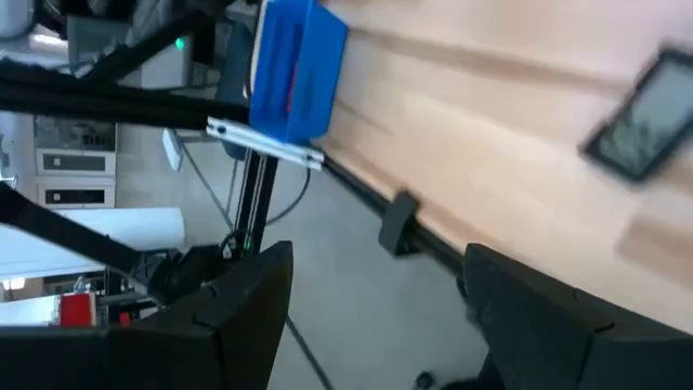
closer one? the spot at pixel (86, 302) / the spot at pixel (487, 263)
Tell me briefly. The spot at pixel (487, 263) is nearer the lens.
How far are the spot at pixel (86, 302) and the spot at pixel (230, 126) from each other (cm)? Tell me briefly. They're about 334 cm apart.
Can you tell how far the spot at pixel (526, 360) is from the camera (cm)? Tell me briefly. Looks like 8 cm.
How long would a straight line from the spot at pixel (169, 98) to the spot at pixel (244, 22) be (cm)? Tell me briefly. Close to 116 cm.
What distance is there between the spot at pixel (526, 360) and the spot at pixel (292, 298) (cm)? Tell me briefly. 221 cm
